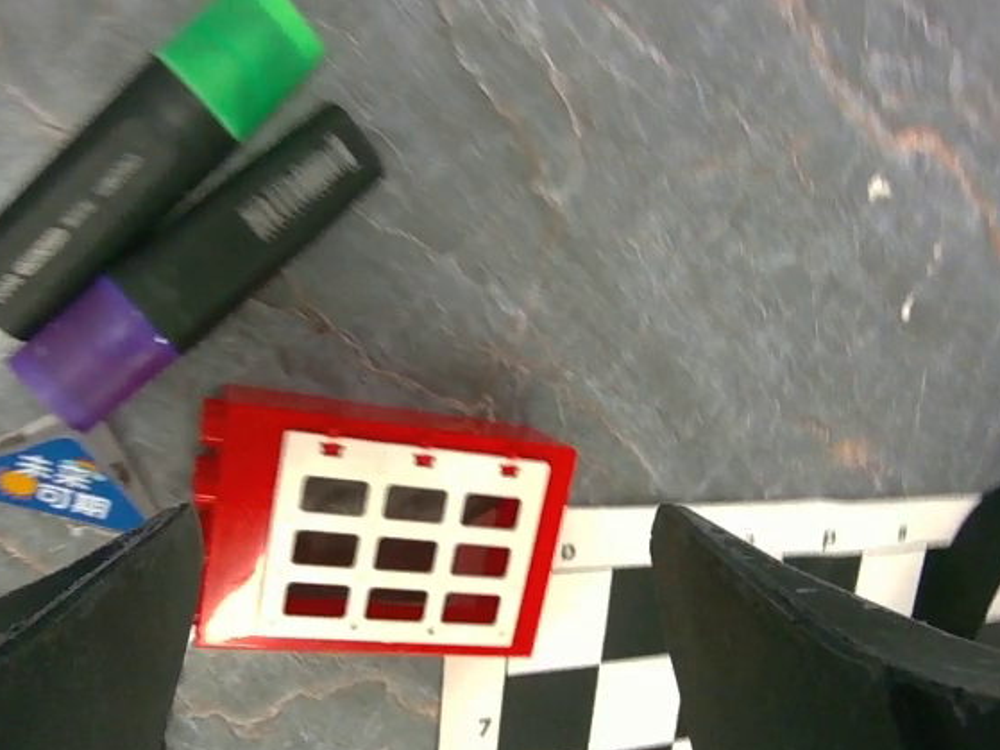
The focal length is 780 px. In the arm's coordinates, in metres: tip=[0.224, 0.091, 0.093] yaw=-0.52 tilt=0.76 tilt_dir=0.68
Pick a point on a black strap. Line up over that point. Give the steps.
Black strap: at (968, 566)
Going straight down, the gripper lands at: (364, 469)
Error right in the picture ≈ 0.257 m
Error up in the picture ≈ -0.068 m
Picture right, in the arm's axes = (cos(yaw), sin(yaw)) = (cos(-0.52), sin(-0.52)) = (0.868, -0.497)
Picture up, in the arm's axes = (-sin(yaw), cos(yaw)) = (0.497, 0.868)
Move = error right * picture right + error up * picture up = 0.257 * (0.868, -0.497) + (-0.068) * (0.497, 0.868) = (0.189, -0.187) m
Target = tip + move = (0.224, 0.091) + (0.189, -0.187) = (0.413, -0.096) m
Distance to move = sqrt(0.189^2 + (-0.187)^2) = 0.266 m
Lined up before moving (within 0.02 m)? 0.266 >= 0.02, so no
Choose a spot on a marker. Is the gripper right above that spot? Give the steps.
Marker: at (242, 56)
Going straight down, the gripper lands at: (364, 469)
Error right in the picture ≈ -0.024 m
Error up in the picture ≈ 0.099 m
Picture right, in the arm's axes = (cos(yaw), sin(yaw)) = (cos(-0.52), sin(-0.52)) = (0.868, -0.497)
Picture up, in the arm's axes = (-sin(yaw), cos(yaw)) = (0.497, 0.868)
Move = error right * picture right + error up * picture up = -0.024 * (0.868, -0.497) + 0.099 * (0.497, 0.868) = (0.028, 0.098) m
Target = tip + move = (0.224, 0.091) + (0.028, 0.098) = (0.252, 0.189) m
Distance to move = sqrt(0.028^2 + 0.098^2) = 0.102 m
Lined up (within 0.02 m)? 0.102 >= 0.02, so no
